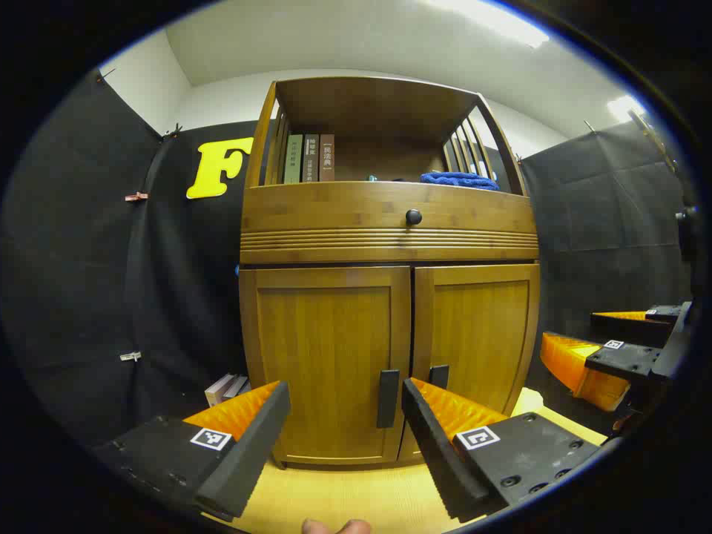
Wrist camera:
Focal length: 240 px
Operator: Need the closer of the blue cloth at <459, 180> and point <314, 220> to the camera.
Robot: Point <314, 220>.
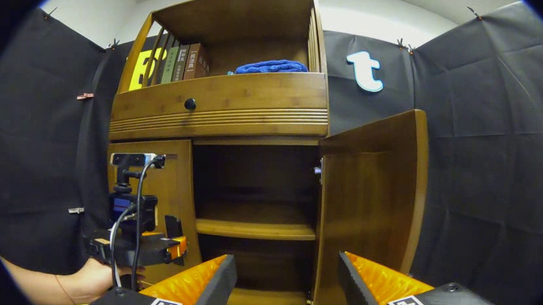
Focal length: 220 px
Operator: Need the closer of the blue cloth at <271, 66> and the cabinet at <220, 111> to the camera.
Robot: The cabinet.
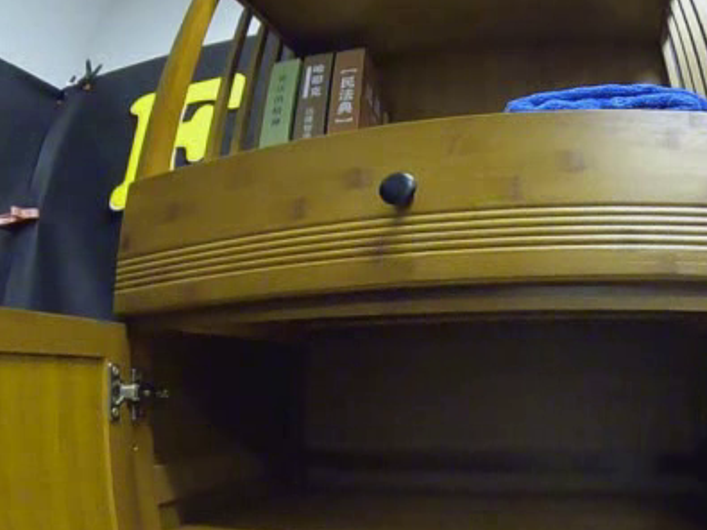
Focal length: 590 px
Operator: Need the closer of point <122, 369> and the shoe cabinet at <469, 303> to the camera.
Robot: The shoe cabinet at <469, 303>.
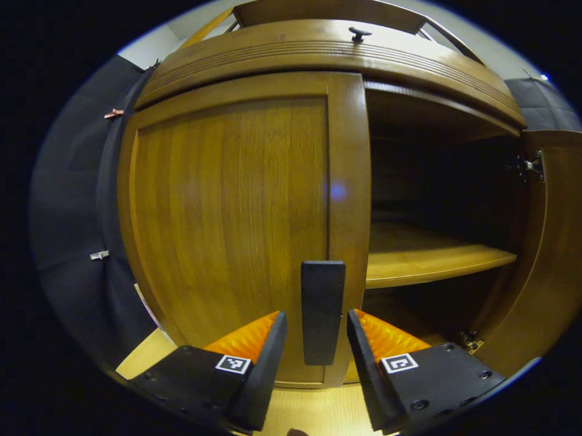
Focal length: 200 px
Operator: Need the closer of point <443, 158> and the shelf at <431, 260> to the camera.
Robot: The shelf at <431, 260>.
